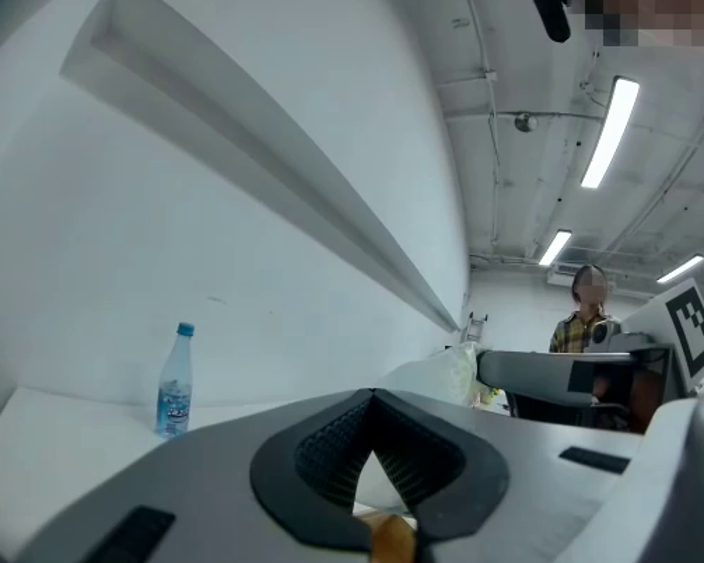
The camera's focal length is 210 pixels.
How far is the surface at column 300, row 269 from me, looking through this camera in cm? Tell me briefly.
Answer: About 68.2 centimetres from the camera.
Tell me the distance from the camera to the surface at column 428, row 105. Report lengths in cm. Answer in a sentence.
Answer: I'd estimate 115.3 centimetres.
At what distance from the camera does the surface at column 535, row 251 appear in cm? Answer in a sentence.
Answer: I'd say 300.1 centimetres.
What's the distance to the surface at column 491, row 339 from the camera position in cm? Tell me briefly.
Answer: Approximately 361.2 centimetres.
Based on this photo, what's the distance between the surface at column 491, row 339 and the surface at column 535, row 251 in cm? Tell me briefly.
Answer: Close to 190.6 centimetres.
